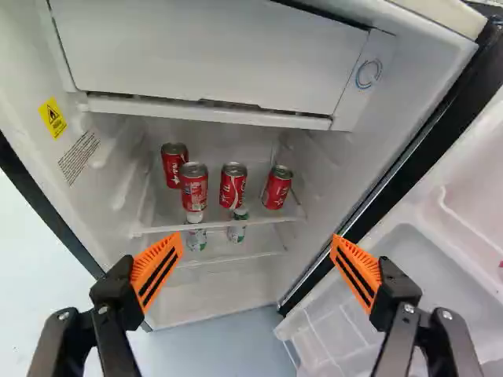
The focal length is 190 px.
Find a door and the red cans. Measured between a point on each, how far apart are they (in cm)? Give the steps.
Door: at (440, 247), depth ~ 19.3 cm
Red cans: at (233, 188), depth ~ 41.2 cm
Gap in the image plane ~ 25.6 cm
Depth gap = 41.2 - 19.3 = 21.9 cm
Total distance = sqrt(gap in the image plane**2 + depth gap**2) = sqrt(25.6**2 + 21.9**2) = 33.7 cm
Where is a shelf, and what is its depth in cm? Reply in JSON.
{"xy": [161, 229], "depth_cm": 38.8}
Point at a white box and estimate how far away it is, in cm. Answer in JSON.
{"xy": [205, 55], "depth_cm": 20.0}
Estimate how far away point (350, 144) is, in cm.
33.6
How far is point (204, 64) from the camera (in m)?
0.206
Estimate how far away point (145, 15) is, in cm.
16.4
